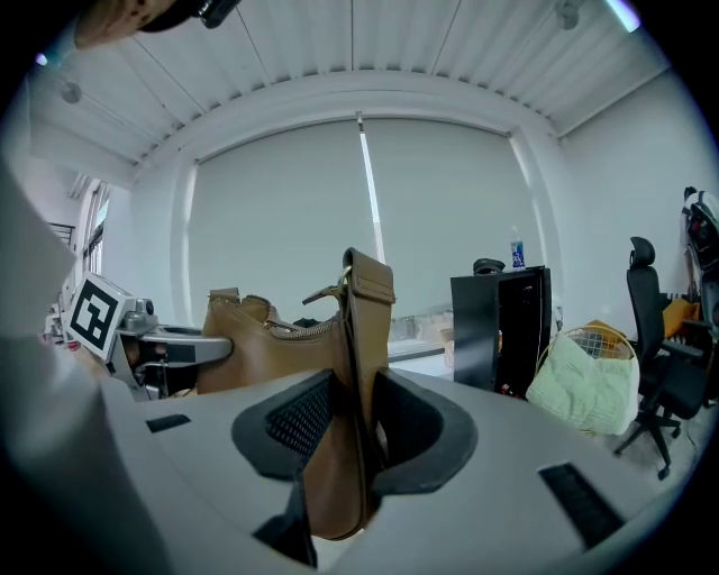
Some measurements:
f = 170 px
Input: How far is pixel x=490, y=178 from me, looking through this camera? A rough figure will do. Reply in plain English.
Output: Measured from the camera, pixel x=490, y=178 is 1.2m away.
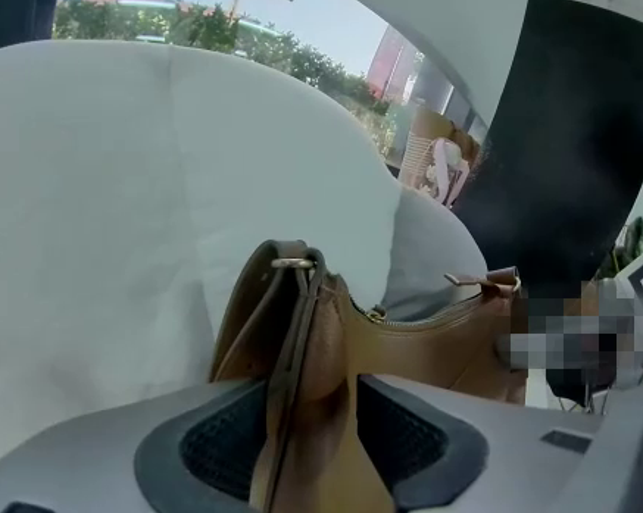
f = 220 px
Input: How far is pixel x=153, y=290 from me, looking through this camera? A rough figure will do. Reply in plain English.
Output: Measured from the camera, pixel x=153, y=290 is 0.1m away.
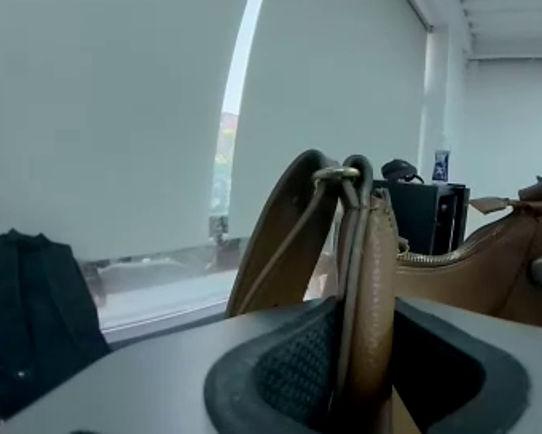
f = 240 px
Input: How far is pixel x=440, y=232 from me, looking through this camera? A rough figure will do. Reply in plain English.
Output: Measured from the camera, pixel x=440, y=232 is 0.9m away.
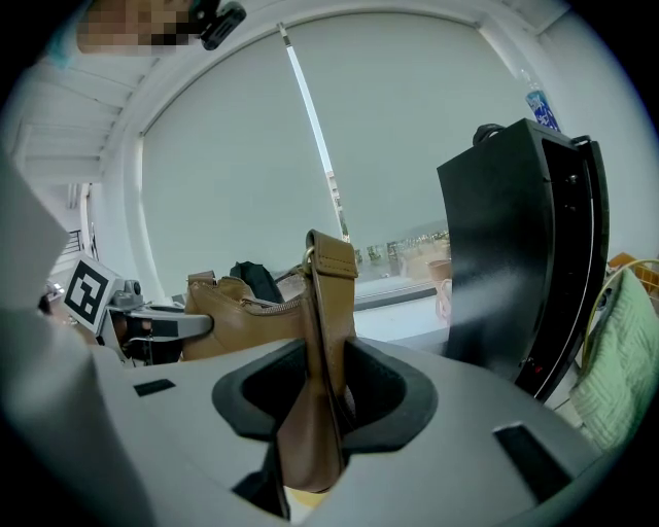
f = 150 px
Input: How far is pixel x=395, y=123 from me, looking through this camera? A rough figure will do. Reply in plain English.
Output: Measured from the camera, pixel x=395, y=123 is 0.6m away.
